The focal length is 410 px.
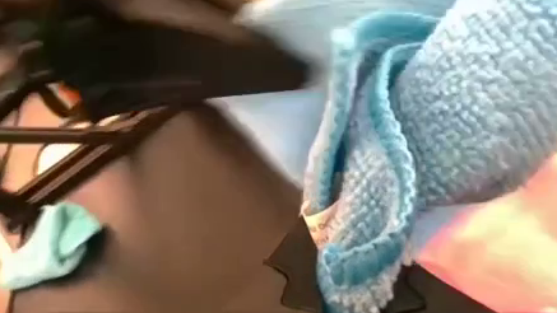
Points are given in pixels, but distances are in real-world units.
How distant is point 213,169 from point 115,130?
9.14 inches

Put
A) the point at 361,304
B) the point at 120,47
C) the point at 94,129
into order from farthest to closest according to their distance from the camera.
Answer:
the point at 94,129
the point at 120,47
the point at 361,304

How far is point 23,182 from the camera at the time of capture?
0.755 meters

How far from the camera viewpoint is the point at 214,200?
517 mm

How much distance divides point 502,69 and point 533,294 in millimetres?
230

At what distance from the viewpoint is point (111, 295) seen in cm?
50.7

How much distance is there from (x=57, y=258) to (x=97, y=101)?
0.504m

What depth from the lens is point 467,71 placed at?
0.084 meters

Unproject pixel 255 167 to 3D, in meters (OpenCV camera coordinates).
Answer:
(-0.029, 0.014, 0.518)

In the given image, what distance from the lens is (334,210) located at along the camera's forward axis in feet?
0.289

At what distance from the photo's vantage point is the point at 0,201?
68.5cm

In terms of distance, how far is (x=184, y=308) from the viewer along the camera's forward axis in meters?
0.440

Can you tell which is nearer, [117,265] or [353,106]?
[353,106]

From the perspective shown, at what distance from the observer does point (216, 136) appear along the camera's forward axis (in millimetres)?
595

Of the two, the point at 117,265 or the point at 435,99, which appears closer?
the point at 435,99

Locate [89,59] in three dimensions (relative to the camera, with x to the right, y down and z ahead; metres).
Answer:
(-0.060, -0.031, 0.132)

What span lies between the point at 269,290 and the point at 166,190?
536 mm

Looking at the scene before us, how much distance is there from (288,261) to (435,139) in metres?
0.040

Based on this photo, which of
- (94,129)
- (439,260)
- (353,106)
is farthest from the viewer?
(94,129)

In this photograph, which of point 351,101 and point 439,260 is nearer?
point 351,101

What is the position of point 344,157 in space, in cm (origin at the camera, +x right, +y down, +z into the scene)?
(1.5, 0.0, 9.1)

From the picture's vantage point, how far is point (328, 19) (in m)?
0.132

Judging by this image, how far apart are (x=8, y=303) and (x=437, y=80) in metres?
0.707
